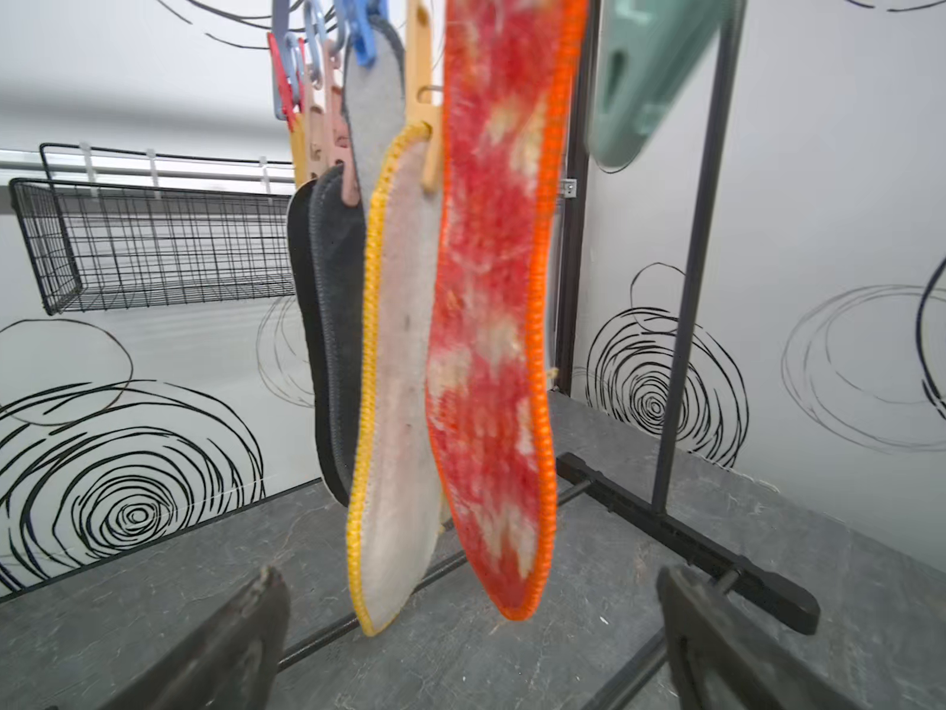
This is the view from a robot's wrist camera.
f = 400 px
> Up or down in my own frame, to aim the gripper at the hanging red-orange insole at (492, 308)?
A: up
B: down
A: up
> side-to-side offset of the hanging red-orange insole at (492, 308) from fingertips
0.008 metres right.
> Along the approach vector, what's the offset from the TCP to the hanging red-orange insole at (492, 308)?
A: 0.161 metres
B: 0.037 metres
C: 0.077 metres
C: 0.077 metres
